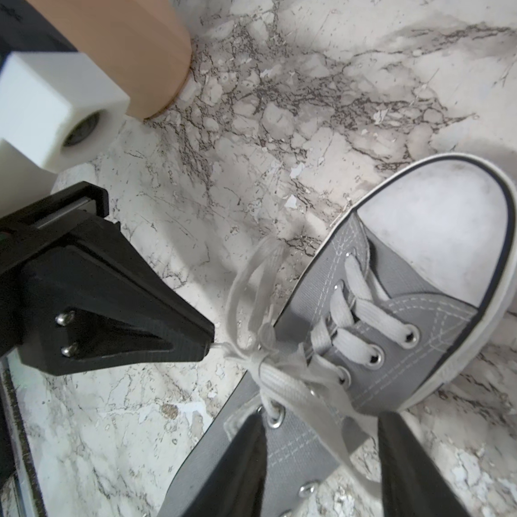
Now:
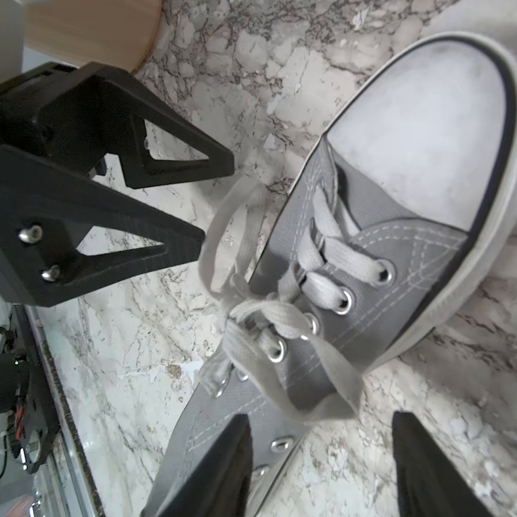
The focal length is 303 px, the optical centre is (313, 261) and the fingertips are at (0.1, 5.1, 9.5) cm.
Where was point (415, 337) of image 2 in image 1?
[426, 392]
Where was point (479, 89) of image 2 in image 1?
[488, 202]
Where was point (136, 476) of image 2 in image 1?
out of view
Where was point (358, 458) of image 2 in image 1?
[365, 504]
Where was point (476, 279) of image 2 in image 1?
[479, 345]
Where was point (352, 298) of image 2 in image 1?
[382, 355]
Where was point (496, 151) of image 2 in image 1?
[500, 249]
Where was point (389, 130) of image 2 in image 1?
[417, 220]
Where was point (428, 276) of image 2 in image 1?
[445, 340]
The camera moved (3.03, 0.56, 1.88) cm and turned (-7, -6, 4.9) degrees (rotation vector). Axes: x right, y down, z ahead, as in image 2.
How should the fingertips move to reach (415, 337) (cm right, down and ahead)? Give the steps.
Match in image 1: (426, 392)
Lens distortion: small
Without the rotation = (426, 392) rotated by (7, 6, -4.9) degrees = (467, 344)
Parallax in x = 467 - 415 = 52 px
Pixels from centre = 467 - 313 = 154 px
Depth = (focal length × move right - pixels from centre × move ahead) / parallax = (303 × 3.03 - 154 × 1.88) / 52 = (918.09 - 289.52) / 52 = 628.57 / 52 = 12.1 cm
Right of the camera ≈ 4.0 cm
Down from the camera ≈ 2.8 cm
Offset = (right, down, depth) - fingertips = (4.0, 2.8, 12.1) - (0.1, 5.1, 9.5) = (3.9, -2.3, 2.6) cm
If I closed now, would that point be between the fingertips? no
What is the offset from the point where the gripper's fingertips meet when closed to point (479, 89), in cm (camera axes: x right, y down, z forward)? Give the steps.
Match in image 1: (488, 202)
Lens distortion: small
Without the rotation = (488, 202) rotated by (7, 6, -4.9) degrees = (533, 139)
Parallax in x = 533 - 479 = 54 px
Pixels from centre = 533 - 313 = 220 px
Depth = (focal length × move right - pixels from centre × move ahead) / parallax = (303 × 3.03 - 220 × 1.88) / 54 = (918.09 - 413.6) / 54 = 504.49 / 54 = 9.3 cm
Right of the camera ≈ 5.1 cm
Down from the camera ≈ -4.9 cm
Offset = (right, down, depth) - fingertips = (5.1, -4.9, 9.3) - (0.1, 5.1, 9.5) = (5.0, -10.0, -0.2) cm
If I closed now, would that point be between the fingertips? no
